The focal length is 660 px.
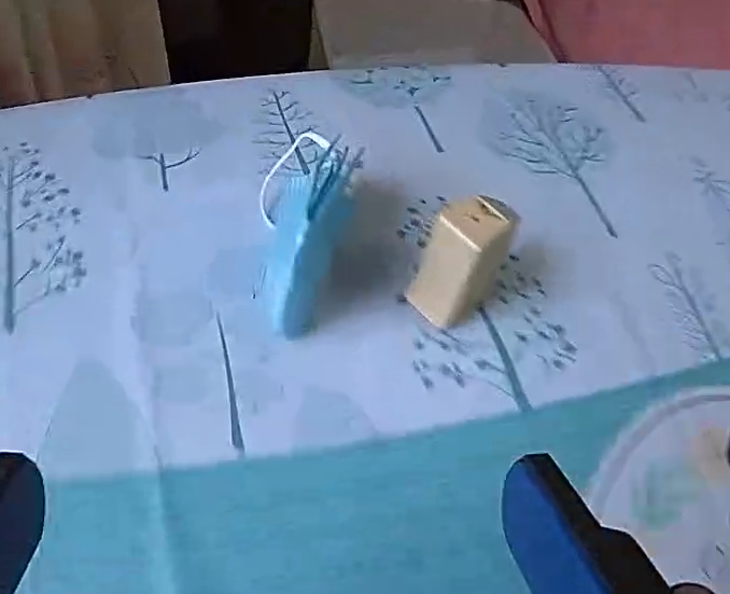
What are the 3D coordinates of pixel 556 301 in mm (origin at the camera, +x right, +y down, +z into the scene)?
(100, 2, 336)

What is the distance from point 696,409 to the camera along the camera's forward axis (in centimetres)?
31.2

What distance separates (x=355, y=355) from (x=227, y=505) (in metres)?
0.090

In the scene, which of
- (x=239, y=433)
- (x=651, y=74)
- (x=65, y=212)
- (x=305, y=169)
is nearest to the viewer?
(x=239, y=433)

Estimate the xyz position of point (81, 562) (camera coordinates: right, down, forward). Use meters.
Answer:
(-0.109, 0.107, 0.231)

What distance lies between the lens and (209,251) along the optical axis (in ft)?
1.058

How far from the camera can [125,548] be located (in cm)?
23.8

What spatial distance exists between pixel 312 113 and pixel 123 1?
385 mm

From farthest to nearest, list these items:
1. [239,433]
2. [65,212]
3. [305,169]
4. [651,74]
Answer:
[651,74], [305,169], [65,212], [239,433]

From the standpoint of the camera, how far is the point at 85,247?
31.3cm

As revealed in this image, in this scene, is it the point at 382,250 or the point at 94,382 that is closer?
the point at 94,382

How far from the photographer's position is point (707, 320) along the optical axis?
0.345 m

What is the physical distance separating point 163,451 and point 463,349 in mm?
145

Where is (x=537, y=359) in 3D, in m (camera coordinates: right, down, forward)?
(0.085, 0.030, 0.315)

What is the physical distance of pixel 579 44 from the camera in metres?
0.859

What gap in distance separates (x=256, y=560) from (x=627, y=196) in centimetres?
30.1

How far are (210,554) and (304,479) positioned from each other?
1.96 inches

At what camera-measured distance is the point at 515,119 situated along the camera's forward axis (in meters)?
0.415

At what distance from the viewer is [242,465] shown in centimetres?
26.6

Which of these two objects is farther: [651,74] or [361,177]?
[651,74]

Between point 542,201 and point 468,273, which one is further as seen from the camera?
point 542,201

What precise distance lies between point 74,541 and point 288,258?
0.481 feet

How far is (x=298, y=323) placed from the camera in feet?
0.984
